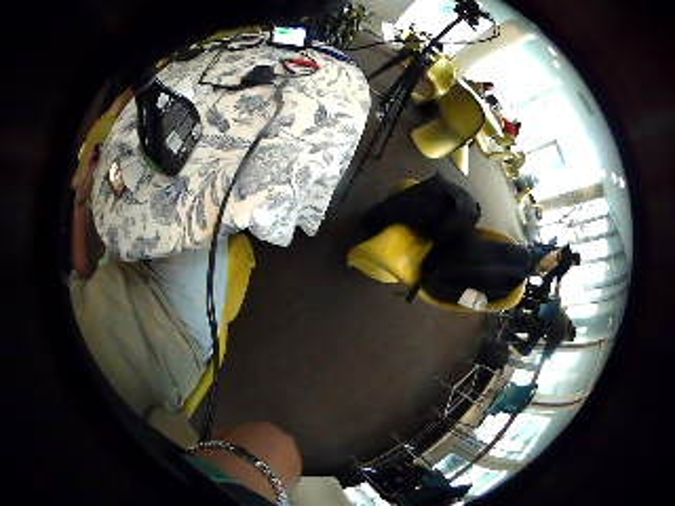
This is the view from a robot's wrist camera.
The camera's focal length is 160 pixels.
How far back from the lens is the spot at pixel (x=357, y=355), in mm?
Looks like 865 mm.
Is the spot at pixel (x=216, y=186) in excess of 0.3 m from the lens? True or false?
false
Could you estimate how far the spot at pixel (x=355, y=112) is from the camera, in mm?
Looks like 275 mm.
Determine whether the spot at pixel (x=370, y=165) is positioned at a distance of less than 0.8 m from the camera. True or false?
false
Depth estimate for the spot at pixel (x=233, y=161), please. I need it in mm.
Somewhere near 198 mm.
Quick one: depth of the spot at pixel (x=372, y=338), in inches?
35.4 in.
